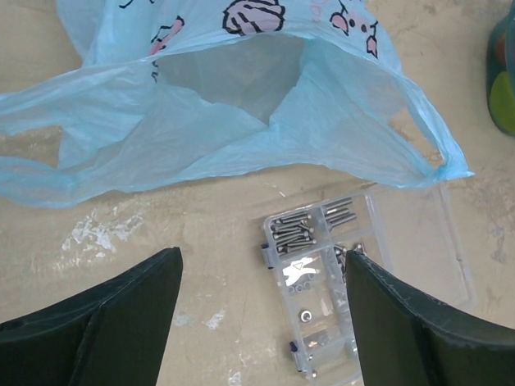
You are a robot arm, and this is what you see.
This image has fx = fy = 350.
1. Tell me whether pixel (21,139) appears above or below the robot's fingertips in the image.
Above.
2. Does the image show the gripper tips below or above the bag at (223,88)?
Below.
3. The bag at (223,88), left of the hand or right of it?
Left.
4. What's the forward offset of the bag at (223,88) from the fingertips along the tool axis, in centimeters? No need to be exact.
27 cm.
